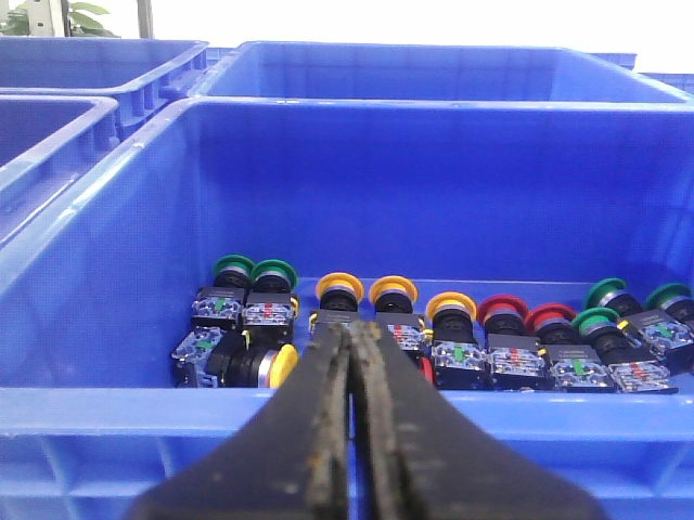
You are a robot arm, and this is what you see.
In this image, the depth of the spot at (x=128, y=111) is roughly 44.5 cm.
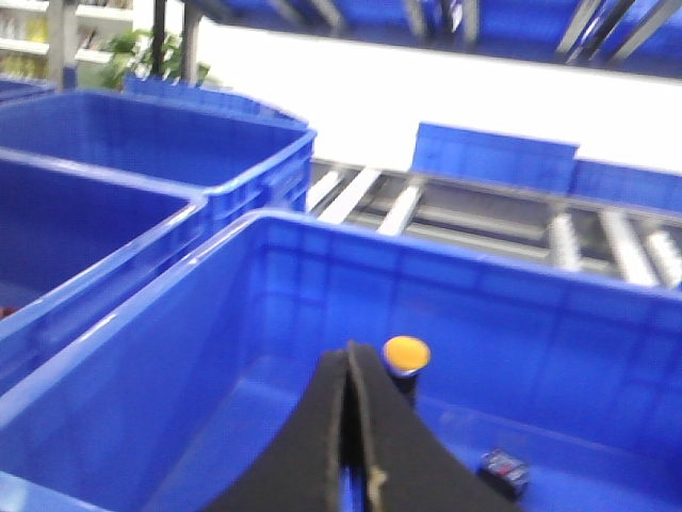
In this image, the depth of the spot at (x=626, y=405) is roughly 42.3 cm.
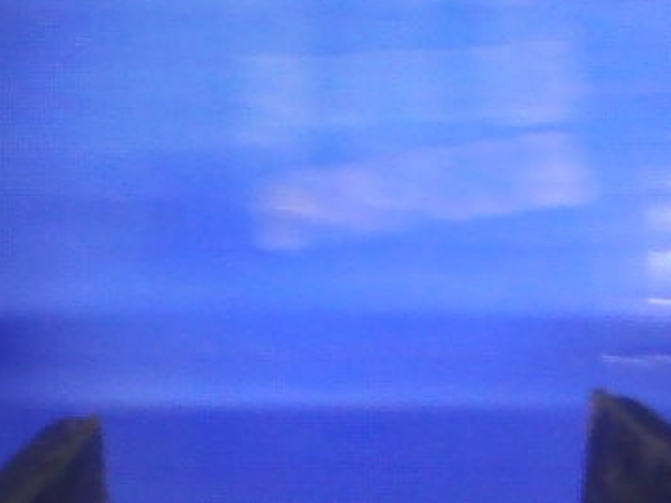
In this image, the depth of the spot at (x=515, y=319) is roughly 33.6 cm.
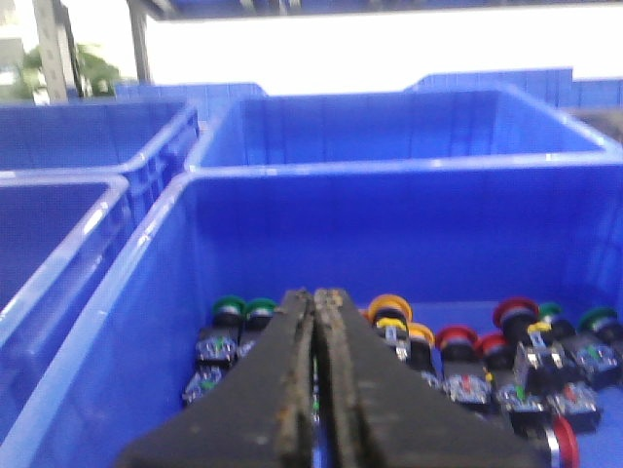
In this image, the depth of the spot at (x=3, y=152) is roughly 74.0 cm.
